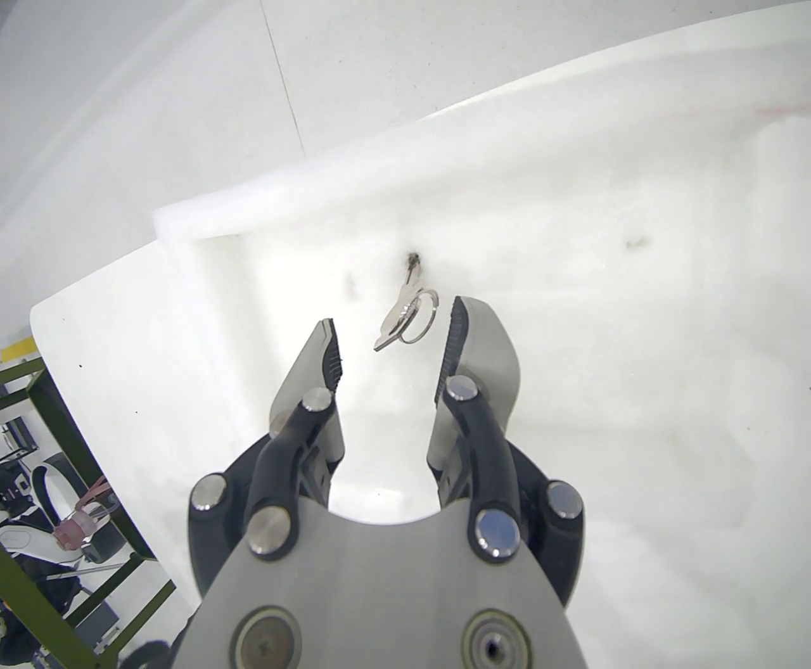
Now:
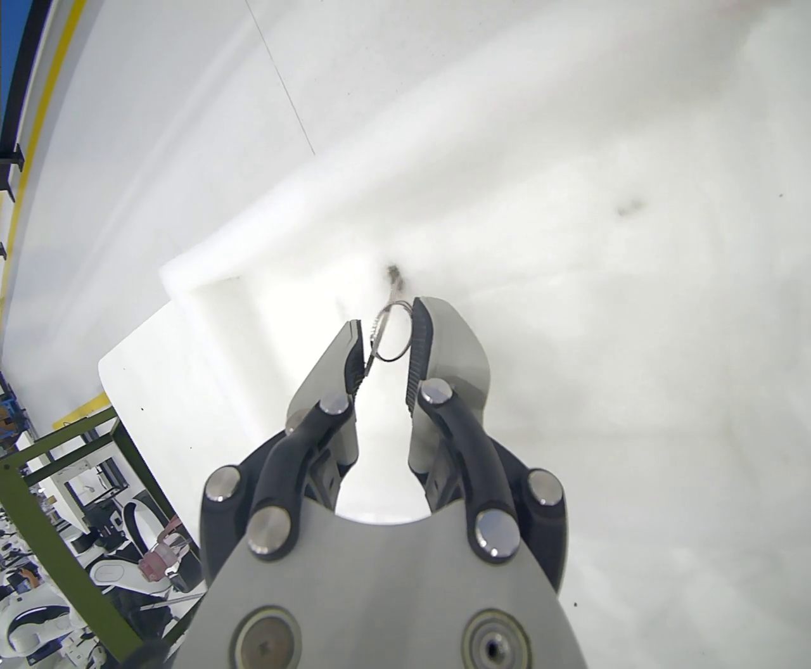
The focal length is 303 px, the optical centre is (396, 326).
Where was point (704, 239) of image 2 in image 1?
[688, 278]
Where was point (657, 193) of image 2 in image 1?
[661, 234]
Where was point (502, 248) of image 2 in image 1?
[522, 257]
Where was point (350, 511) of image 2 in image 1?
hidden
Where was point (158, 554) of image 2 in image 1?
[76, 522]
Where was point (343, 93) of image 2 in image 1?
[336, 59]
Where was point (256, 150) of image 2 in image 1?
[230, 99]
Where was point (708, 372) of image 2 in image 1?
[667, 385]
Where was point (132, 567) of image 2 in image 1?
[41, 534]
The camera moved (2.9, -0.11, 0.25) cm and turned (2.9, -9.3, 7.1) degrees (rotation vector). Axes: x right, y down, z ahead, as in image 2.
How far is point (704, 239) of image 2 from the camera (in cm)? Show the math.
Same point in image 1: (688, 278)
Lens distortion: too large to triangulate
Depth ~ 8.9 cm
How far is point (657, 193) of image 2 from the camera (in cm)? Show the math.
Same point in image 1: (661, 234)
Lens distortion: too large to triangulate
Depth ~ 9.0 cm
